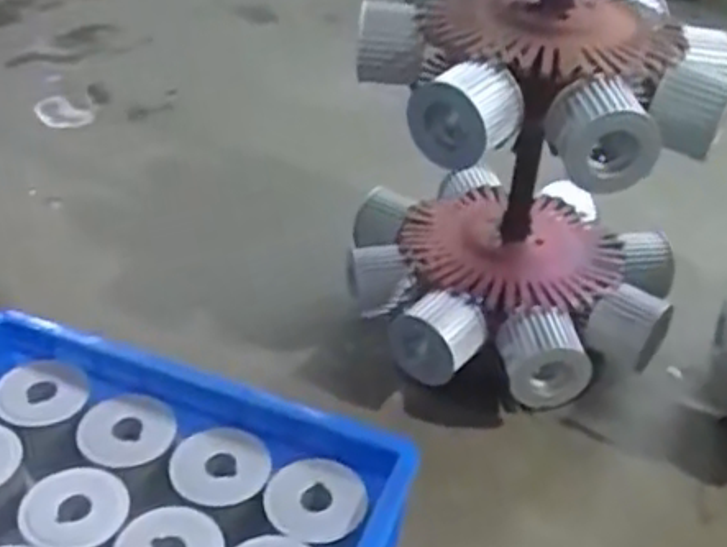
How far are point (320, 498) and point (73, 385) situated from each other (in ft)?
0.782

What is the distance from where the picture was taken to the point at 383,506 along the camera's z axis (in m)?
0.686

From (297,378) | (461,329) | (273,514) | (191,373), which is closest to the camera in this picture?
(273,514)

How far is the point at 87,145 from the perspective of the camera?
1.395 meters

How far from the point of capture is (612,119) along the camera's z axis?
27.17 inches

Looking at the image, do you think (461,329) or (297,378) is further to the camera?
(297,378)

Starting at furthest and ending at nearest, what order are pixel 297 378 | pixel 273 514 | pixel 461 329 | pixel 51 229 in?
pixel 51 229 → pixel 297 378 → pixel 461 329 → pixel 273 514

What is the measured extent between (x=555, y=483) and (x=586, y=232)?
0.277m

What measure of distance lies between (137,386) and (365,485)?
20.9cm

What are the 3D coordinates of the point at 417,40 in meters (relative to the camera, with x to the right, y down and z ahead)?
(0.049, -0.212, 0.849)

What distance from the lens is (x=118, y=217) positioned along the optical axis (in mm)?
1258

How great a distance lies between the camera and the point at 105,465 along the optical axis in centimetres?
73.0

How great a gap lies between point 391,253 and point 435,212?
0.079m

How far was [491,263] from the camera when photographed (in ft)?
3.123

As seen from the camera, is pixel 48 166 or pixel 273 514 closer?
pixel 273 514

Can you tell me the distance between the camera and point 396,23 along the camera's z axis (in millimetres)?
839

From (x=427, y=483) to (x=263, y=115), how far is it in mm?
668

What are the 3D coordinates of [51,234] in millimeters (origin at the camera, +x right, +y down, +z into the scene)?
(-426, -54, 1281)

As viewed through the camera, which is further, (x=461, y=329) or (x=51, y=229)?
(x=51, y=229)

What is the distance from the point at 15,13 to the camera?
5.451ft

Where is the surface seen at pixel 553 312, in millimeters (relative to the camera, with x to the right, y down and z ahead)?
(177, 37, 868)

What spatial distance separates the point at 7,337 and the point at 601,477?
1.830 ft

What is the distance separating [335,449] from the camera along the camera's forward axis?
737 mm
